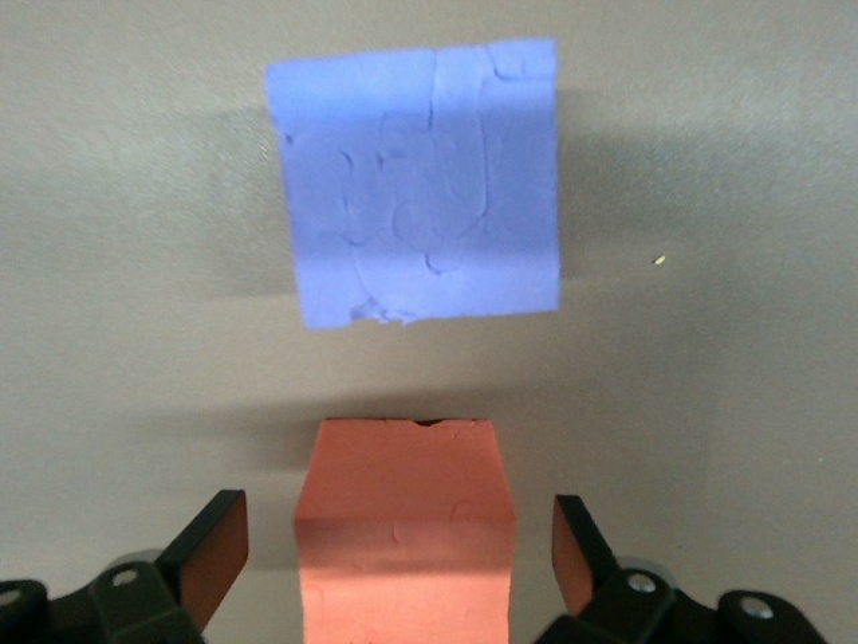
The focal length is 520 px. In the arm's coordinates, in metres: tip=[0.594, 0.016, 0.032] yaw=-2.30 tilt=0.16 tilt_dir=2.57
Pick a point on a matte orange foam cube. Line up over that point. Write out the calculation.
Matte orange foam cube: pixel (404, 525)
Spot straight below the gripper: (400, 524)
Offset right in the picture ≈ 0.002 m
Offset up in the picture ≈ 0.014 m
Picture right, in the arm's axes = (cos(yaw), sin(yaw)) = (cos(-2.30), sin(-2.30)) = (-0.666, -0.746)
Picture up, in the arm's axes = (-sin(yaw), cos(yaw)) = (0.746, -0.666)
Move = offset right × picture right + offset up × picture up = 0.002 × (-0.666, -0.746) + 0.014 × (0.746, -0.666) = (0.009, -0.011) m
Goal = tip + move = (0.594, 0.016) + (0.009, -0.011) = (0.603, 0.005) m
Distance to move = √(0.009² + (-0.011)²) = 0.014 m
Lined up already (within 0.02 m)? 0.014 < 0.02, so yes
